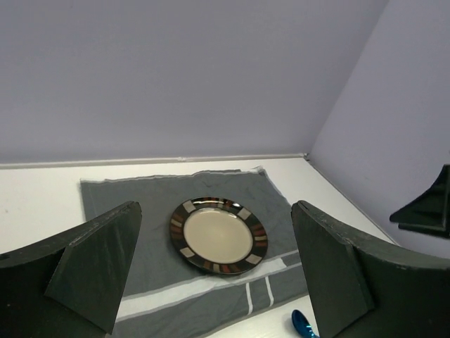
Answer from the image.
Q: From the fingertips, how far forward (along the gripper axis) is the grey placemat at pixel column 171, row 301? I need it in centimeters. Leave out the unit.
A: 4.4
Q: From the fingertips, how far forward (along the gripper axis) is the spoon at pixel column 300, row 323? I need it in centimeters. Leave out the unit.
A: 1.6
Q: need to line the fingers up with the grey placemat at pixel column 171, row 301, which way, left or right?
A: left
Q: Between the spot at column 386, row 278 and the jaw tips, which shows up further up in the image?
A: the jaw tips
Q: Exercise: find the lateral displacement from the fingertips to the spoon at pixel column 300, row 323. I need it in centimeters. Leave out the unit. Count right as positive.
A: 13.8
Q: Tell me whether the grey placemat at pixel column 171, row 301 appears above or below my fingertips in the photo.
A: below
